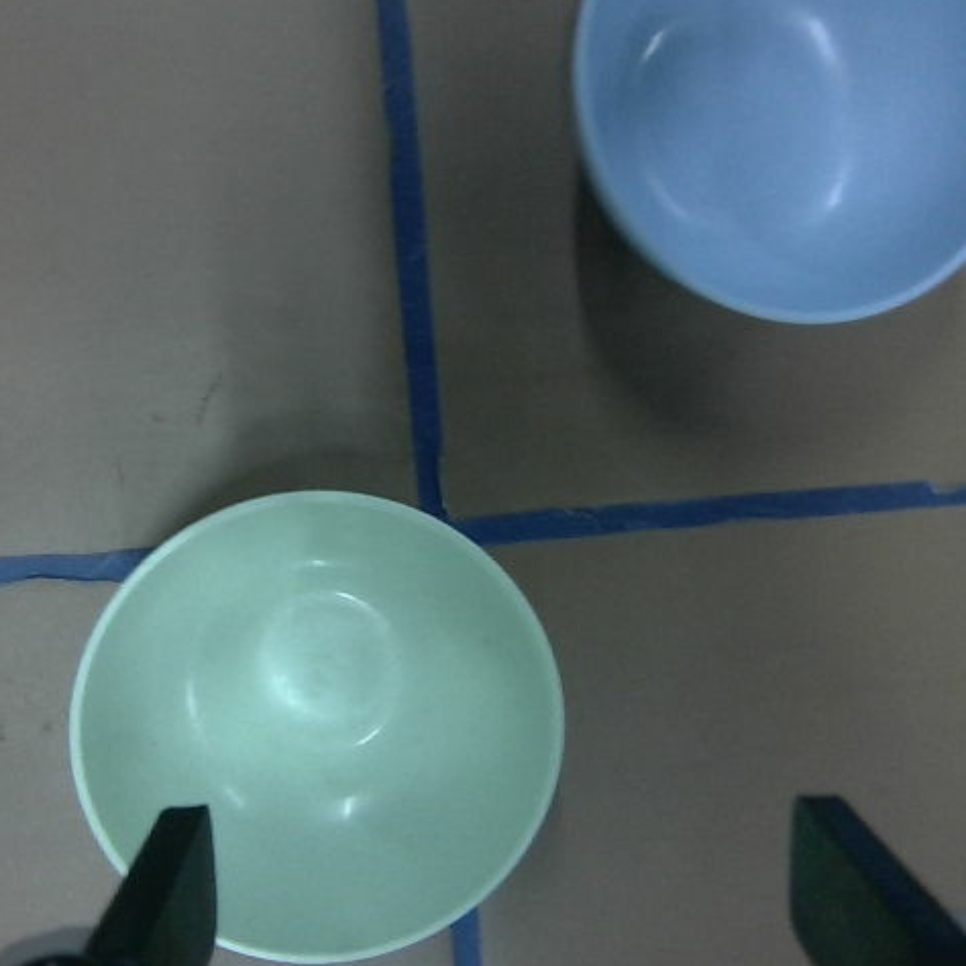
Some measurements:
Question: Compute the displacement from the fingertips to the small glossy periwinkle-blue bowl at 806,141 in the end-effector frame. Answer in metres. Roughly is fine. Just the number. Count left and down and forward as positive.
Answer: [-0.11, -0.15, 0.17]

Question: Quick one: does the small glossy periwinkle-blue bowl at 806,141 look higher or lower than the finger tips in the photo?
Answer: higher

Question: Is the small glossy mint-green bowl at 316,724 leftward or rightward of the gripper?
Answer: left

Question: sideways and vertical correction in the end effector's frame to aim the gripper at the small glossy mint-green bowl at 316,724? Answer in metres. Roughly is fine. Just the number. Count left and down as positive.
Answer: [0.05, 0.04]

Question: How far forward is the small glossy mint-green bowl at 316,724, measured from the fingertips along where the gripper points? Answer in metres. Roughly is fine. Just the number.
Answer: 0.15

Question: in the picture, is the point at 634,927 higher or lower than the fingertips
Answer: lower

